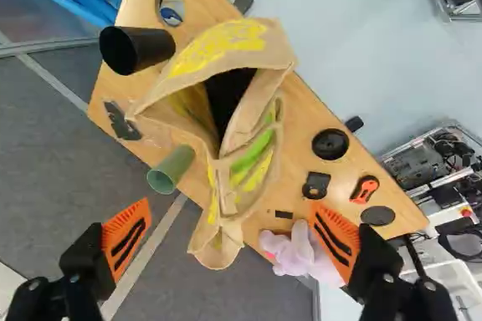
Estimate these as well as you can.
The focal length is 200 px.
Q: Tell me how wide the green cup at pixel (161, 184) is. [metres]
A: 0.072
